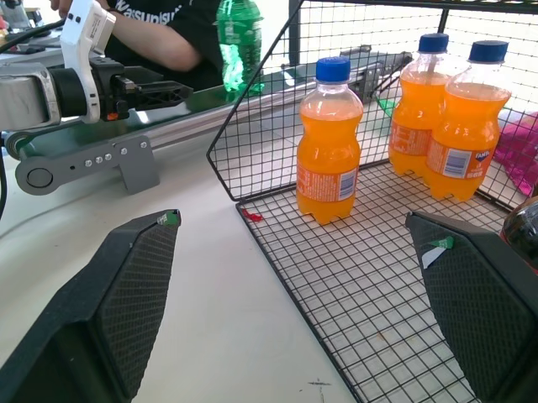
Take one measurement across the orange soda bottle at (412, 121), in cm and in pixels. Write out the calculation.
True size ≈ 15.7 cm
Edge pixels: (397, 173), (440, 34)
Apparent size = √((440 - 397)² + (173 - 34)²) = 145 px
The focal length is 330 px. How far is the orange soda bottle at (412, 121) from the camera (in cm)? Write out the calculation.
Depth = focal length · true size / apparent size = 330 · 15.7 / 145 = 35.7 cm
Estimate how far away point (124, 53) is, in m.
0.70
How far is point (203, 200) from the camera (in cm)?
39.6
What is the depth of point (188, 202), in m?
0.39
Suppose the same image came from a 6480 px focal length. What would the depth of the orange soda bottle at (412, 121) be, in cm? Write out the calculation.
Depth = focal length · true size / apparent size = 6480 · 15.7 / 145 = 701.6 cm
